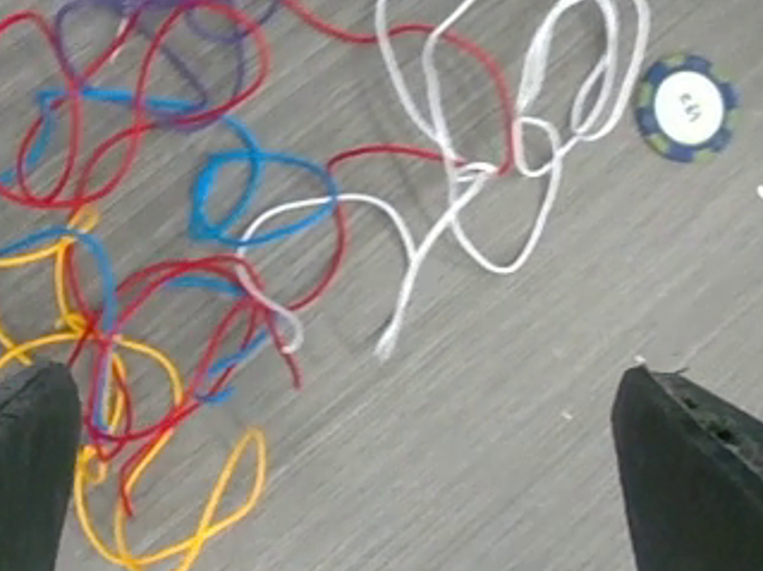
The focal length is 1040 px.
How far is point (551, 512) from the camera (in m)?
0.37
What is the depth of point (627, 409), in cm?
14.1
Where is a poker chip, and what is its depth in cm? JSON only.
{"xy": [687, 99], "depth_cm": 38.2}
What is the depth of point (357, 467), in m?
0.35
